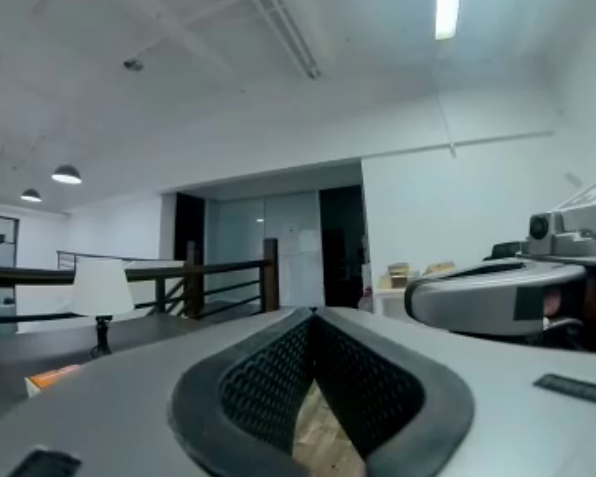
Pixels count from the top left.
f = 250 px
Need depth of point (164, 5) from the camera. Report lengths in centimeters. Approximately 180.4 cm
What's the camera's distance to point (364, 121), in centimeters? Approximately 278.4 cm
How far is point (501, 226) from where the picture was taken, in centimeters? Approximately 224.9 cm
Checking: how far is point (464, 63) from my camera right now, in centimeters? Approximately 228.8 cm
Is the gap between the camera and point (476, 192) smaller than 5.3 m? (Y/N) Y
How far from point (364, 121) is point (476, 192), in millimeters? Approximately 1581 mm
